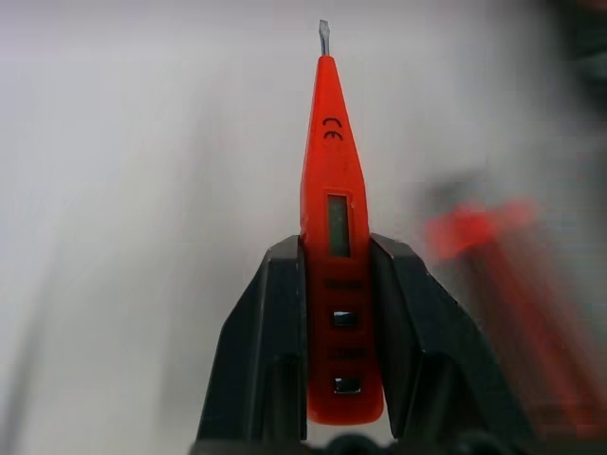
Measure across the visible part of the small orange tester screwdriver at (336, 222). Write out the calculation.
Real size ≈ 1.5 cm
Opposite edges: (301, 224), (367, 221)
Size in pixels = √((367 - 301)² + (224 - 221)²) = 66 px
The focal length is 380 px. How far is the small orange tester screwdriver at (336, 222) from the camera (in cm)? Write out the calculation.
Depth = focal length × real size / size in pixels = 380 × 1.5 / 66 = 8.6 cm
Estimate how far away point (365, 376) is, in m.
0.078
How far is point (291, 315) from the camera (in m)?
0.065
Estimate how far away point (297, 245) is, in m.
0.085
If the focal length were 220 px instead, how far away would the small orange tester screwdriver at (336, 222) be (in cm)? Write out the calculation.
Depth = focal length × real size / size in pixels = 220 × 1.5 / 66 = 5.0 cm
